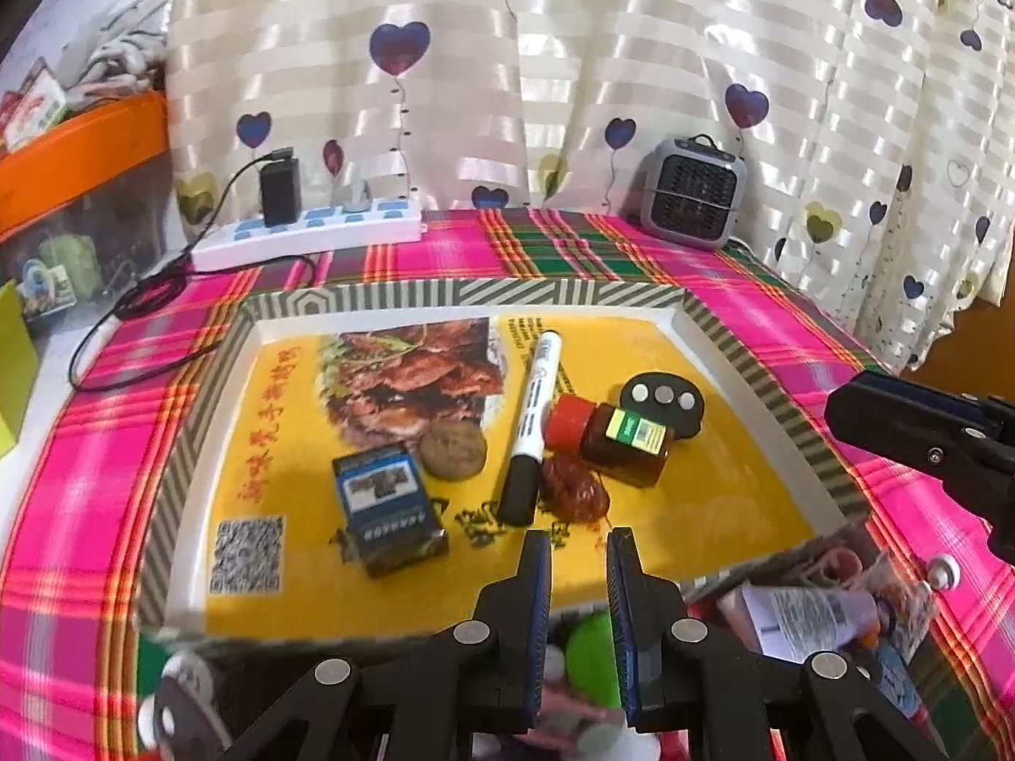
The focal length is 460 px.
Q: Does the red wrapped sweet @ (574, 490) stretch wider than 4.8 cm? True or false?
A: False
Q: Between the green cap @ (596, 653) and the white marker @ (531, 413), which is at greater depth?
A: The white marker
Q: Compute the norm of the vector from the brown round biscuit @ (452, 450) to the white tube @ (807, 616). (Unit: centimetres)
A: About 16.2 cm
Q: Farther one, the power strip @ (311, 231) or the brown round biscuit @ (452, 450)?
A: The power strip
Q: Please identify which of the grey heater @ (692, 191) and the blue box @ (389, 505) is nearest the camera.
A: The blue box
